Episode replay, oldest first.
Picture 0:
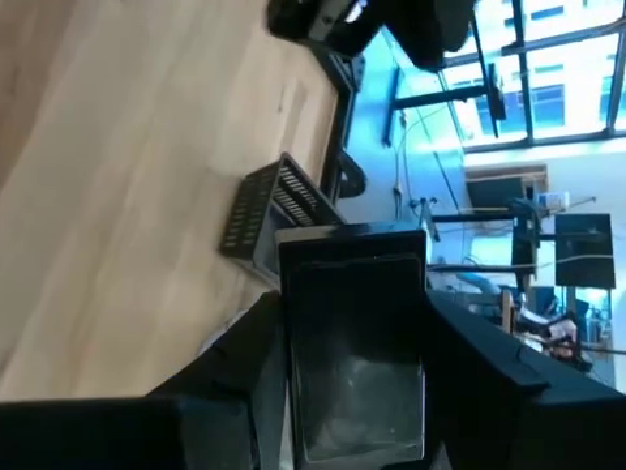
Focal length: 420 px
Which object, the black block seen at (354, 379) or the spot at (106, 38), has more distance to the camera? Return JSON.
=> {"value": "spot at (106, 38)"}
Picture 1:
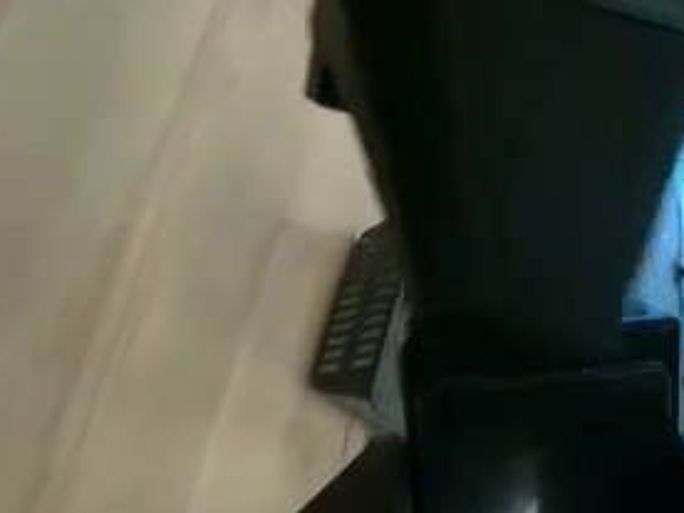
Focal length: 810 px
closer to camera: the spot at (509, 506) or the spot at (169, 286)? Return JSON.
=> {"value": "spot at (509, 506)"}
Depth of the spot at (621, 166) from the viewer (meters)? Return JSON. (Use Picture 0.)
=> {"value_m": 4.064}
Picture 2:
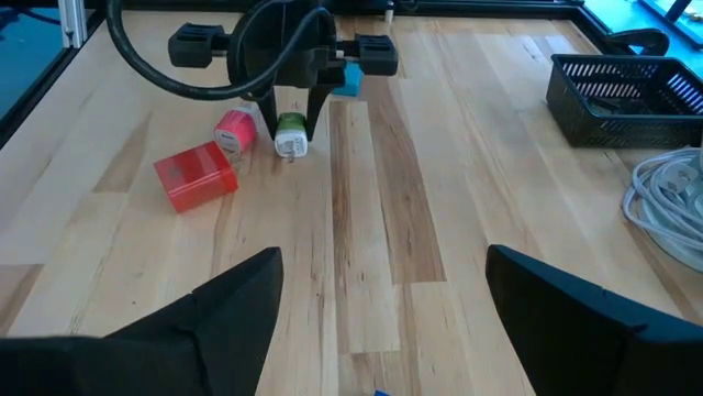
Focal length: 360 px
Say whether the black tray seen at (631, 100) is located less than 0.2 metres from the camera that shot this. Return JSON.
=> {"value": false}
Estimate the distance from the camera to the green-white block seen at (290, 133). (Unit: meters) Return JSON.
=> {"value_m": 0.332}
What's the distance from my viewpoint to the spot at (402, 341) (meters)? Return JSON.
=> {"value_m": 0.248}
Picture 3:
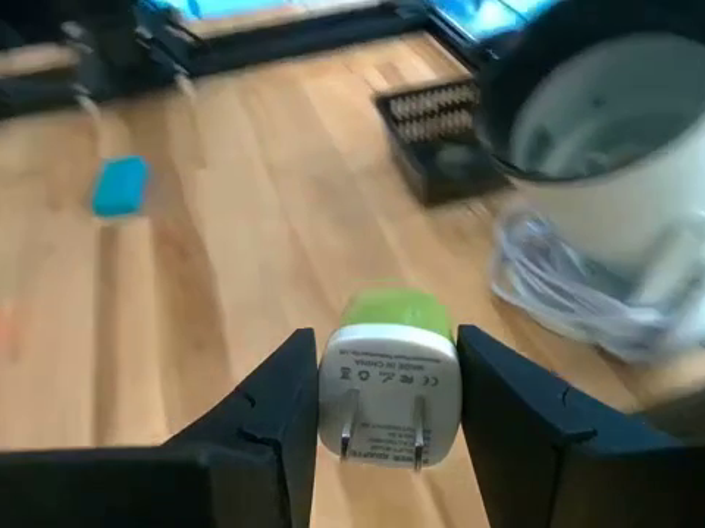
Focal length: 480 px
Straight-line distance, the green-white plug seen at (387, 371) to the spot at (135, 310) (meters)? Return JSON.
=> {"value_m": 0.296}
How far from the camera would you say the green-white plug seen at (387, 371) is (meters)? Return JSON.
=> {"value_m": 0.092}
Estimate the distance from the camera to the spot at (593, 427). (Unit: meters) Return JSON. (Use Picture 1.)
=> {"value_m": 0.089}
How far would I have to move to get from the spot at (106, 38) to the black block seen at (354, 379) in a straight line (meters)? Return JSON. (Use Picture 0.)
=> {"value_m": 0.300}
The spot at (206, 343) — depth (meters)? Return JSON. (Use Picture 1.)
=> {"value_m": 0.336}
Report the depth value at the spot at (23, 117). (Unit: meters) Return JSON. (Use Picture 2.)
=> {"value_m": 0.368}
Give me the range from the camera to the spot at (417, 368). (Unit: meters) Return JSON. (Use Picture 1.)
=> {"value_m": 0.090}
